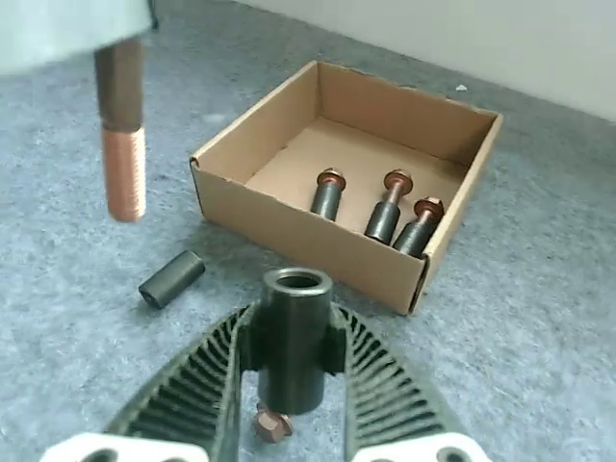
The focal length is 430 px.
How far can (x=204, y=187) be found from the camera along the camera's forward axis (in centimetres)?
26.6

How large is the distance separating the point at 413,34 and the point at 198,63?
0.740 feet

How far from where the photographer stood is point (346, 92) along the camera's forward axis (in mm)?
353

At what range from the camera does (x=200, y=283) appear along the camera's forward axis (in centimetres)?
25.9

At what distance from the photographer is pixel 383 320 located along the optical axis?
0.246 metres

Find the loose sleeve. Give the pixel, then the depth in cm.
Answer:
[171,279], 24.3 cm

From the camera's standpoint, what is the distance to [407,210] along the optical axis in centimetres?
30.7

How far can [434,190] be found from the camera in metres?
0.323

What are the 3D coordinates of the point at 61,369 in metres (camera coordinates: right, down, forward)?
(-0.130, 0.069, 0.219)

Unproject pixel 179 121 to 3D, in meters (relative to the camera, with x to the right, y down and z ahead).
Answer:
(-0.121, -0.095, 0.377)

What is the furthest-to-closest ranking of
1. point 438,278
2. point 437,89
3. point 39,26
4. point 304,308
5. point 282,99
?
point 437,89 > point 282,99 > point 438,278 > point 304,308 > point 39,26

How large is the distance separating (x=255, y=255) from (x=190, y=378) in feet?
0.601

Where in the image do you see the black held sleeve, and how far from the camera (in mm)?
(294, 337), 113 mm

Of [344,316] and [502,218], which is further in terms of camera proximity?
[502,218]

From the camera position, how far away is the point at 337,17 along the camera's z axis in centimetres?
49.5

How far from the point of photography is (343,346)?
11.4cm

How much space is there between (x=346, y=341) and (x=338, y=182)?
0.202m

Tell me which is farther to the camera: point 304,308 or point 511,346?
point 511,346

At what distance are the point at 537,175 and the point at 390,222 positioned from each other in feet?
0.473
